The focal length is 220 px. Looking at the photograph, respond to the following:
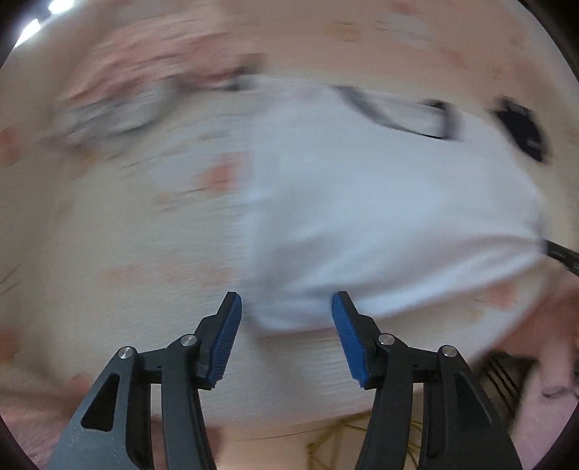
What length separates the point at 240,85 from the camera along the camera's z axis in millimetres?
204

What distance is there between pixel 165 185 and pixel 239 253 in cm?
9.0

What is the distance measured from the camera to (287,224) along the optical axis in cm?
14.5

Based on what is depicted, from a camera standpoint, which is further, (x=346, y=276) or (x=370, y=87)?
(x=370, y=87)

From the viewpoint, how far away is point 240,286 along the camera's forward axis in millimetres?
135

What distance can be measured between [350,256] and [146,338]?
0.150m

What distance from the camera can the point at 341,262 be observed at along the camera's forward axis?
0.452 ft

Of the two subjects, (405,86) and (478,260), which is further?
(405,86)

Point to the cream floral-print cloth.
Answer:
[127, 234]

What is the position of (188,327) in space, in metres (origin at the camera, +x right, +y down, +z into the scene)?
(-0.063, 0.056, 0.125)

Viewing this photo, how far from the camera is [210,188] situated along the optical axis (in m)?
0.159

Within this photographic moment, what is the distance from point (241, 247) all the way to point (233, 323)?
5.6 centimetres

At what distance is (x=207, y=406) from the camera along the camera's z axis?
0.347ft

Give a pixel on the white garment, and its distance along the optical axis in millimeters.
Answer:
(380,216), 147 millimeters

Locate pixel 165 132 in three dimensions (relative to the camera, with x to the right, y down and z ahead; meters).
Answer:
(-0.123, -0.109, 0.182)

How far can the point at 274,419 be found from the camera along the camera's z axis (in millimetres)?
105

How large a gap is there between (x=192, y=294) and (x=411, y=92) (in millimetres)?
346

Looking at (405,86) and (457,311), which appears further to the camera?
(405,86)

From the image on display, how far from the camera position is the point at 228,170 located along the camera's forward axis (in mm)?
164
